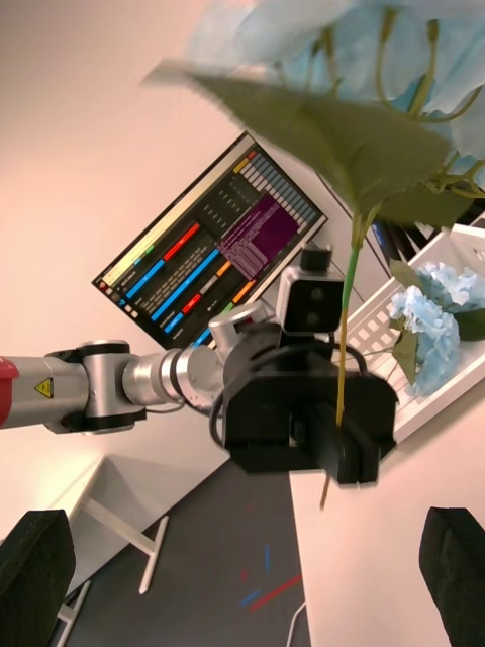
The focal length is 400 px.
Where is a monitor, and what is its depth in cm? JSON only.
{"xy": [216, 248], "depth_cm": 197.3}
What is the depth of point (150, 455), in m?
2.842
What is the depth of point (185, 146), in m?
2.139
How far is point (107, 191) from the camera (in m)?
2.220
